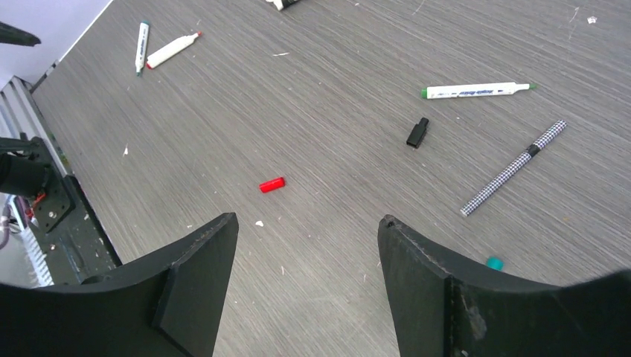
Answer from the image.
Q: Which way does the slim black-and-white houndstooth pen at 553,132 travel if it's shoved outward, away from the photo's middle, left or right?
A: right
Q: If this image were projected onto a see-through screen, is the slim black-and-white houndstooth pen at 553,132 on the right or left for viewers behind the screen?
A: left
